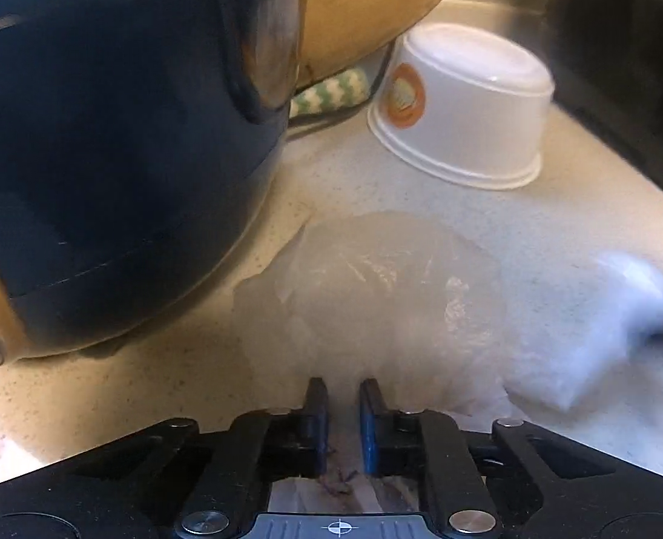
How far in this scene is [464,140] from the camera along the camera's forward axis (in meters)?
0.283

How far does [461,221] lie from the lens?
0.266 m

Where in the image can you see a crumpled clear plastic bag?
(378, 280)

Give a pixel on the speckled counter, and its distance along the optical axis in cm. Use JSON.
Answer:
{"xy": [610, 197], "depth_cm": 31.8}

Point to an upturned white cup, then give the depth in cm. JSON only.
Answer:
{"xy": [458, 105], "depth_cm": 27.4}

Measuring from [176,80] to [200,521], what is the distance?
0.100 m

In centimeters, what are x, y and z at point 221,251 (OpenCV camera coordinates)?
(-4.3, -0.7, 17.3)

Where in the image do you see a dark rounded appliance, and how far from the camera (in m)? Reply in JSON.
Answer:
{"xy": [65, 111], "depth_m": 0.088}

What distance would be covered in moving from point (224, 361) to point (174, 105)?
0.114 metres

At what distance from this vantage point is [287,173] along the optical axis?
0.277 m

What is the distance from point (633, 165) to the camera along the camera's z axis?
1.217 feet

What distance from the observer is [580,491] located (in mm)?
60

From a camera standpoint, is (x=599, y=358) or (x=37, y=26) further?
(x=599, y=358)

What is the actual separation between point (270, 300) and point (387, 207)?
10.6cm

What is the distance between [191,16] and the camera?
96 mm

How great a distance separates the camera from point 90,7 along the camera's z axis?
0.077 metres

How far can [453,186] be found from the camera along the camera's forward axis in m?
0.291

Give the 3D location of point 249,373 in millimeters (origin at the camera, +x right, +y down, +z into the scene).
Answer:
(-34, 43, 184)

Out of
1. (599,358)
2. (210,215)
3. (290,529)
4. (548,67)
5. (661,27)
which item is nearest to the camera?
(290,529)

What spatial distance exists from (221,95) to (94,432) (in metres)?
0.139

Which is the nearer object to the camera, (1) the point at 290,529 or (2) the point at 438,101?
(1) the point at 290,529
